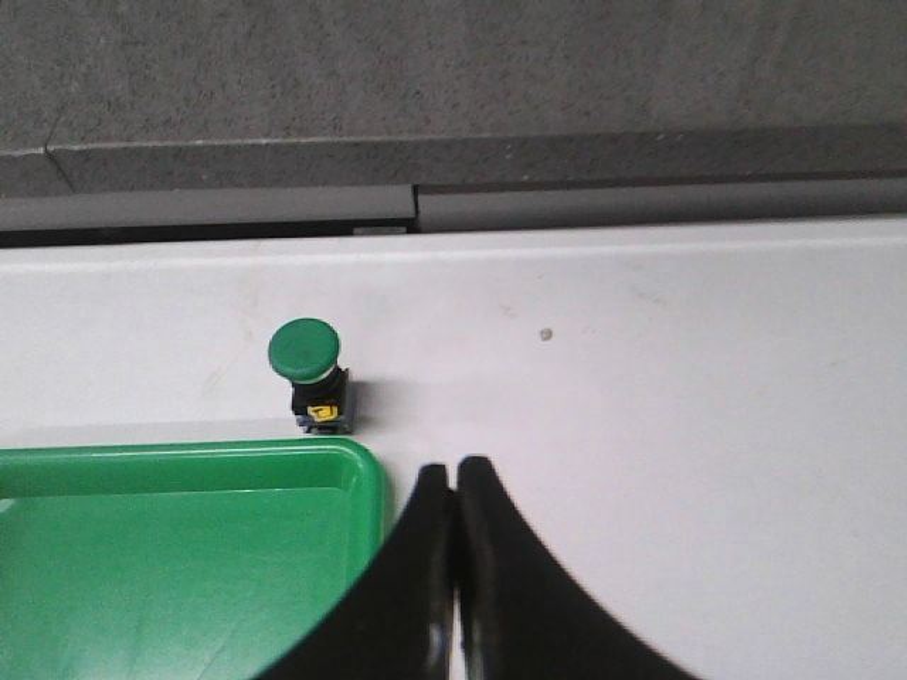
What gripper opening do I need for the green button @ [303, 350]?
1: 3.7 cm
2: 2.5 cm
1: 3.7 cm
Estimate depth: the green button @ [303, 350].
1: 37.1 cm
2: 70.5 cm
1: 37.1 cm
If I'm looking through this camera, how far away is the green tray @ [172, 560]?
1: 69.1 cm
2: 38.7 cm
2: 38.7 cm
